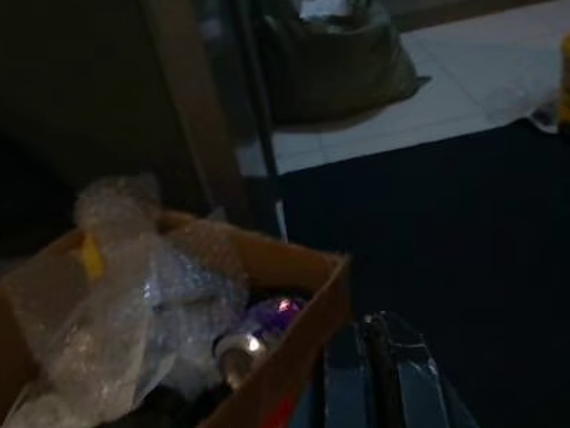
Between the surface at (109, 268) and the surface at (185, 174), the one more in the foreground is the surface at (109, 268).
Going straight from the surface at (185, 174) to the surface at (109, 268) covers 22 centimetres.
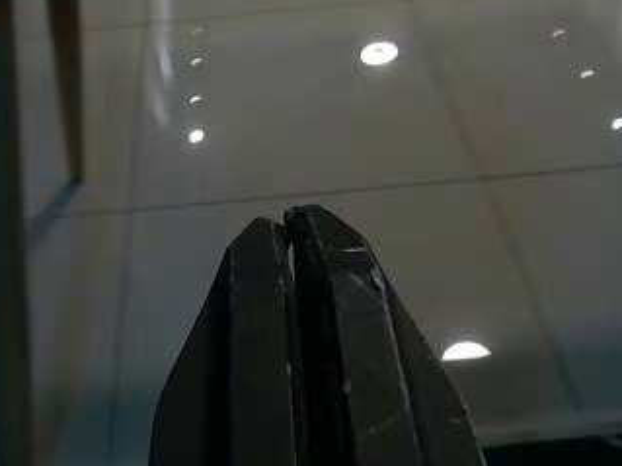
Between the surface at (349, 414) and the surface at (121, 190), the one more in the foreground is the surface at (349, 414).
Going straight from the surface at (531, 281) to the surface at (349, 414) covers 108 centimetres.
